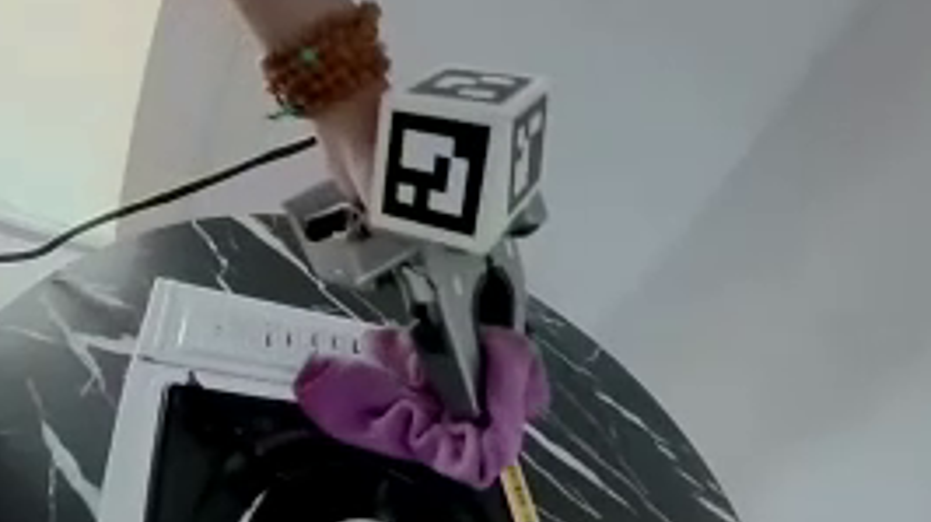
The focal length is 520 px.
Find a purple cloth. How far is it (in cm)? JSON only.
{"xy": [372, 404], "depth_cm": 30.9}
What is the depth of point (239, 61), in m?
0.714
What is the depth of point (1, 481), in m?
0.261
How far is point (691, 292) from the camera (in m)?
1.033
